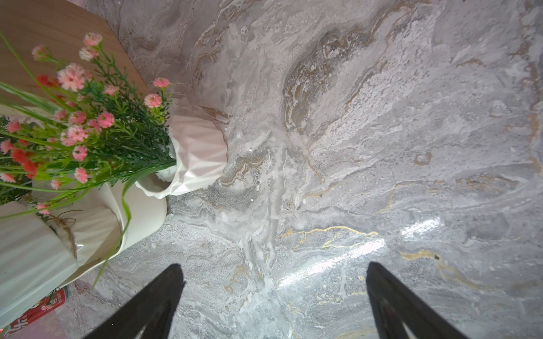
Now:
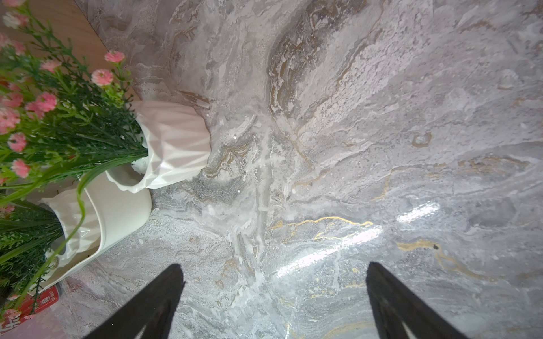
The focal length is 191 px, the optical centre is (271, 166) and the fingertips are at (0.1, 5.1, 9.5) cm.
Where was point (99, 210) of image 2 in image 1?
[122, 214]
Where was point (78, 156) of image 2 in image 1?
[123, 165]
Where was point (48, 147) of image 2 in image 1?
[98, 157]
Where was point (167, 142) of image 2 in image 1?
[193, 153]
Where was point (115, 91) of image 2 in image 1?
[159, 111]
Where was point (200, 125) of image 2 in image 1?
[218, 138]
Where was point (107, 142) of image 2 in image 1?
[143, 152]
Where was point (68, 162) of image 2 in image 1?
[114, 170]
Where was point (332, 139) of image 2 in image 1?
[341, 155]
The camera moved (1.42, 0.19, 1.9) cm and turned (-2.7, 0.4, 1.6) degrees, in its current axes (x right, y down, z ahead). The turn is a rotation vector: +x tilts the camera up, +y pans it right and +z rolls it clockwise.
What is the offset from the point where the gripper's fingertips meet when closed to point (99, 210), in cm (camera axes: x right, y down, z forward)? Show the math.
Match in image 1: (122, 214)
Lens distortion: small
Without the rotation = (122, 214) rotated by (2.7, -0.4, -1.6) degrees = (123, 209)
Disparity in x = 123 - 99 = 24 px
Pixels from centre = 123 - 271 = -148 px
Depth = (focal length × move right - pixels from centre × move ahead) / disparity = (191 × 1.42 - (-148) × 1.9) / 24 = (271.22 - (-281.2)) / 24 = 552.42 / 24 = 23.0 cm
Right of the camera ≈ -20.9 cm
Down from the camera ≈ 5.0 cm
From the fingertips = (right, down, depth) - fingertips = (-20.9, 5.0, 23.0) - (0.1, 5.1, 9.5) = (-21.0, -0.1, 13.5) cm
Between the fingers? no
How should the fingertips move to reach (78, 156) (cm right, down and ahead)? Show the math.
Match in image 1: (123, 165)
Lens distortion: small
Without the rotation = (123, 165) rotated by (2.7, -0.4, -1.6) degrees = (121, 160)
Disparity in x = 121 - 78 = 43 px
Pixels from centre = 121 - 271 = -150 px
Depth = (focal length × move right - pixels from centre × move ahead) / disparity = (191 × 1.42 - (-150) × 1.9) / 43 = (271.22 - (-285)) / 43 = 556.22 / 43 = 12.9 cm
Right of the camera = (x - centre x) × depth / focal length = (78 - 271) × 12.9 / 191 = -13.0 cm
Down from the camera = (y - centre y) × depth / focal length = (156 - 166) × 12.9 / 191 = -0.7 cm
From the fingertips = (right, down, depth) - fingertips = (-13.0, -0.7, 12.9) - (0.1, 5.1, 9.5) = (-13.1, -5.8, 3.4) cm
Between the fingers? no
